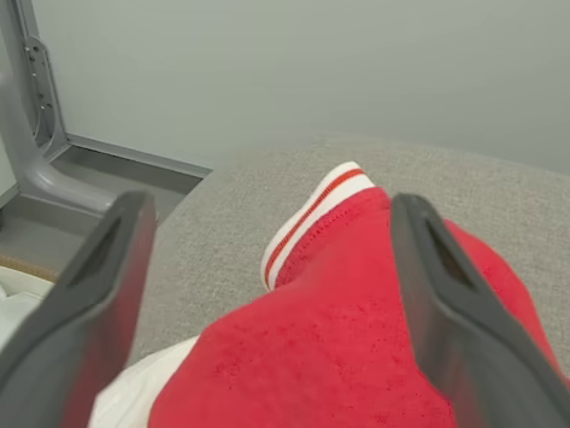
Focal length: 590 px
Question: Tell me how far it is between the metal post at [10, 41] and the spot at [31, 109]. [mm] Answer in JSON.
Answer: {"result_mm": 105}

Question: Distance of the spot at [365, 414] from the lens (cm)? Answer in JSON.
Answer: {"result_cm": 15.9}

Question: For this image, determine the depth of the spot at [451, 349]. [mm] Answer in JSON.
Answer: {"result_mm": 80}

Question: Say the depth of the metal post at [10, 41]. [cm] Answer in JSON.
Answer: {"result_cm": 76.3}

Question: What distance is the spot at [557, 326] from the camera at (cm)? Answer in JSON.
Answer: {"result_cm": 29.3}

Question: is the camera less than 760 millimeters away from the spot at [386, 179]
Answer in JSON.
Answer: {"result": true}

